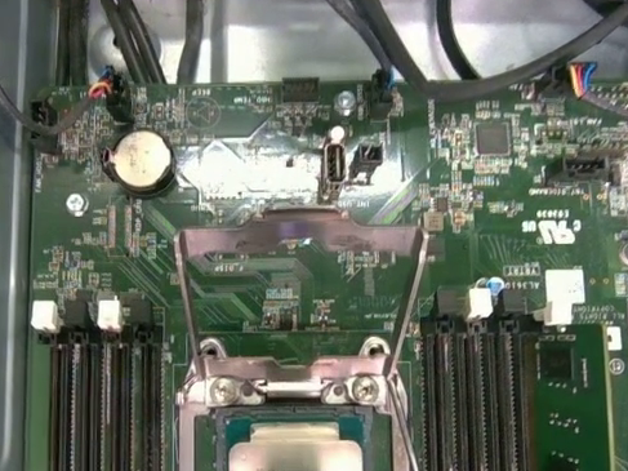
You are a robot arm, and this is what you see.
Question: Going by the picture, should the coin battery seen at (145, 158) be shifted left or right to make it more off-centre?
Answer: left

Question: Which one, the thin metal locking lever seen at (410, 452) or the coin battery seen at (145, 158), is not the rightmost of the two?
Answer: the coin battery

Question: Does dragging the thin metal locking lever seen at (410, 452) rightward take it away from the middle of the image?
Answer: yes

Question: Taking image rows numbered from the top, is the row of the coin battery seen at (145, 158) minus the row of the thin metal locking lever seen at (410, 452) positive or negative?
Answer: negative

